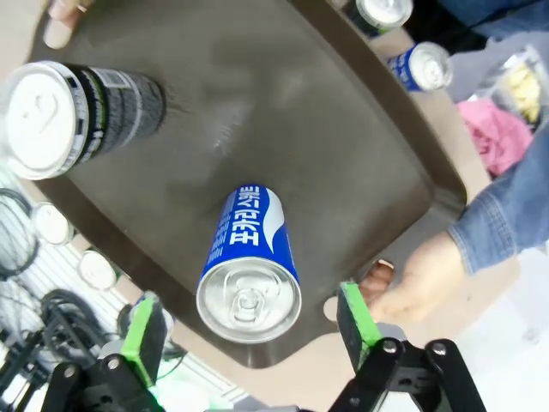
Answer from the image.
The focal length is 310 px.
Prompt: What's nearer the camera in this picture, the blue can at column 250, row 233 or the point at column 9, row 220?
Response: The blue can at column 250, row 233

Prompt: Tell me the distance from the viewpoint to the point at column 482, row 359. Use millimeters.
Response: 1225mm

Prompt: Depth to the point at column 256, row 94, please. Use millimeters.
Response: 242mm

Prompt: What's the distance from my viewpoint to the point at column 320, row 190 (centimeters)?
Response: 27.5cm

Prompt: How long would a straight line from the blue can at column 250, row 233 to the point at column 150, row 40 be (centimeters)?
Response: 18.1cm

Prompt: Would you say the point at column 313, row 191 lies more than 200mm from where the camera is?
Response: Yes

